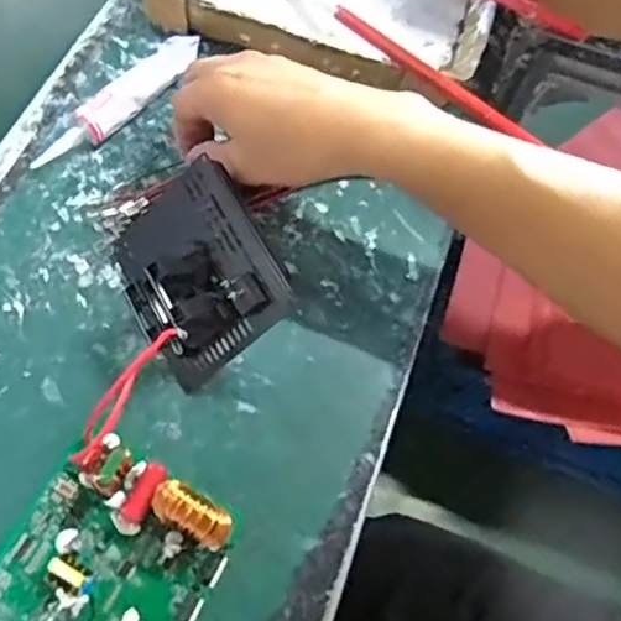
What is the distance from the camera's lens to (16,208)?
0.423m

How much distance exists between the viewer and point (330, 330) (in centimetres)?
41.9

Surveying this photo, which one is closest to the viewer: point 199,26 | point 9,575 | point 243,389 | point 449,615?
point 9,575

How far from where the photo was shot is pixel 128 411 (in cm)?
38.6

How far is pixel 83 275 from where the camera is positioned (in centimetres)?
41.1

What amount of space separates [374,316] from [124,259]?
0.149m

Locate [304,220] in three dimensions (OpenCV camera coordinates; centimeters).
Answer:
(-0.4, -5.7, 44.4)

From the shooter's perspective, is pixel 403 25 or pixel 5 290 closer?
pixel 5 290

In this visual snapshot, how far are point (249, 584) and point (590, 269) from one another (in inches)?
8.72

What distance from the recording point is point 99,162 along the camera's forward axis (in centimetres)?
44.1

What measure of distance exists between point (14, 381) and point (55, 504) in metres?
0.070

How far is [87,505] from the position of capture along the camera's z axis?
0.362m

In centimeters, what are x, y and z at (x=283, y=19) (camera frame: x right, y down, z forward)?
(-1.9, -21.1, 49.5)

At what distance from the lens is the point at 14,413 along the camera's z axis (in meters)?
0.380

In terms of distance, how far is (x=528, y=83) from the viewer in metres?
0.593

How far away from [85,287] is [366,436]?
0.584 feet

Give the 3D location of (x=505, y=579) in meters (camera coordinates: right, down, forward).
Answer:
(0.139, 0.192, 0.567)

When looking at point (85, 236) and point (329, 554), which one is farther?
point (85, 236)

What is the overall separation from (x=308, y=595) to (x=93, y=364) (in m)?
0.160

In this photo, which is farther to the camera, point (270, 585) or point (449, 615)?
point (449, 615)

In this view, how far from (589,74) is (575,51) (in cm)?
3.1

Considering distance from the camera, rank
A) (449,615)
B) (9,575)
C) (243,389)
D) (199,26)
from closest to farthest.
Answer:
(9,575)
(243,389)
(199,26)
(449,615)

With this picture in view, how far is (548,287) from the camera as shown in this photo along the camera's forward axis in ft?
1.215
